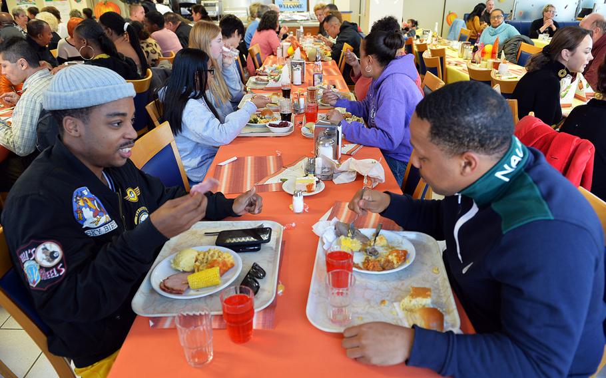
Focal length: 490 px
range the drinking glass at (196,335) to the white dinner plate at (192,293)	7.2 in.
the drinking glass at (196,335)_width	2.9 in.
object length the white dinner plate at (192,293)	9.7 in.
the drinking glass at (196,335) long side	5.0 in.
